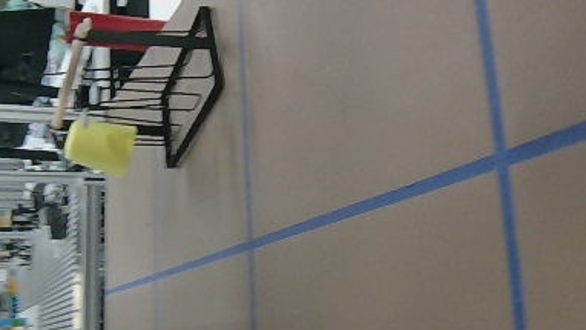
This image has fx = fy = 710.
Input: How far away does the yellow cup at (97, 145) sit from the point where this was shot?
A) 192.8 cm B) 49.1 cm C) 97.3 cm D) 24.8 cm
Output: C)
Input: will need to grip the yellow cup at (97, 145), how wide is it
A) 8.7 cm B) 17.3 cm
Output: A)
